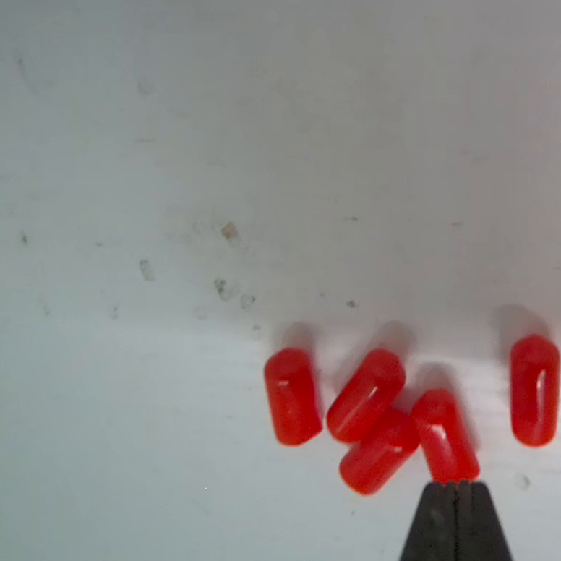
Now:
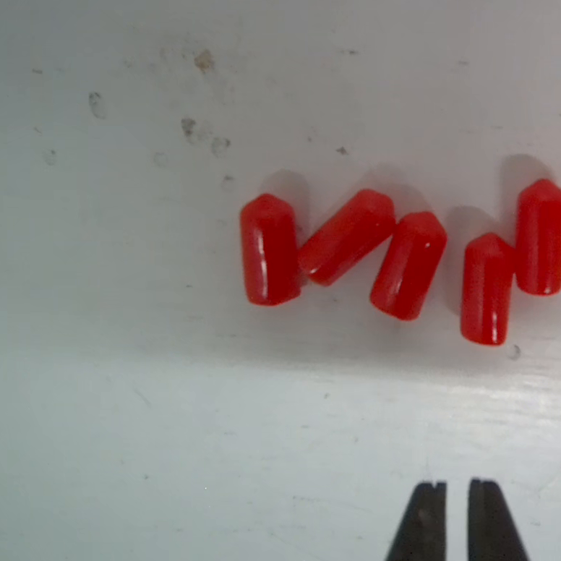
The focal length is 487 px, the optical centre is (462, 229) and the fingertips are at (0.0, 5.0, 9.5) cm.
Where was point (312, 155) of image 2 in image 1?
[326, 308]
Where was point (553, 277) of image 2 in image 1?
[546, 426]
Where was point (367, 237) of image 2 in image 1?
[377, 391]
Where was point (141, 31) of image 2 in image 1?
[176, 208]
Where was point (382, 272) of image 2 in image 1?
[391, 424]
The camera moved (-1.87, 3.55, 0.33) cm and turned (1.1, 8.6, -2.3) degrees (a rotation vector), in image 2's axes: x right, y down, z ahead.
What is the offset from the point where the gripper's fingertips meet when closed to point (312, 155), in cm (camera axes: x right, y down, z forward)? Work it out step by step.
Same point in image 1: (326, 308)
Lens distortion: small
Without the rotation = (326, 308) rotated by (-1.1, -8.6, 2.3) degrees = (239, 315)
Parallax in y = 315 - 155 = 160 px
Pixels from centre = 315 - 229 = 86 px
Depth = (focal length · move down - pixels from centre · move ahead) / parallax = (487 · 3.55 - 86 · 0.33) / 160 = (1728.85 - 28.38) / 160 = 1700.47 / 160 = 10.6 cm
Right of the camera = (x - centre x) · depth / focal length = (312 - 462) · 10.6 / 487 = -3.3 cm
Down from the camera = (y - centre y) · depth / focal length = (155 - 229) · 10.6 / 487 = -1.6 cm
Offset = (right, down, depth) - fingertips = (-3.3, -1.6, 10.6) - (0.0, 5.0, 9.5) = (-3.3, -6.6, 1.1) cm
Would closing now pinch that exact spot? no
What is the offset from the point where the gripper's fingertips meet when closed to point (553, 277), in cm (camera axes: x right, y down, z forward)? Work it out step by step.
Same point in image 1: (546, 426)
Lens distortion: small
Without the rotation = (546, 426) rotated by (-1.1, -8.6, 2.3) degrees = (464, 436)
Parallax in y = 436 - 277 = 159 px
Pixels from centre = 436 - 229 = 207 px
Depth = (focal length · move down - pixels from centre · move ahead) / parallax = (487 · 3.55 - 207 · 0.33) / 159 = (1728.85 - 68.31) / 159 = 1660.54 / 159 = 10.4 cm
Right of the camera = (x - centre x) · depth / focal length = (553 - 462) · 10.4 / 487 = 1.9 cm
Down from the camera = (y - centre y) · depth / focal length = (277 - 229) · 10.4 / 487 = 1.0 cm
Offset = (right, down, depth) - fingertips = (1.9, 1.0, 10.4) - (0.0, 5.0, 9.5) = (1.9, -4.0, 0.9) cm
Would closing now pinch that exact spot? no
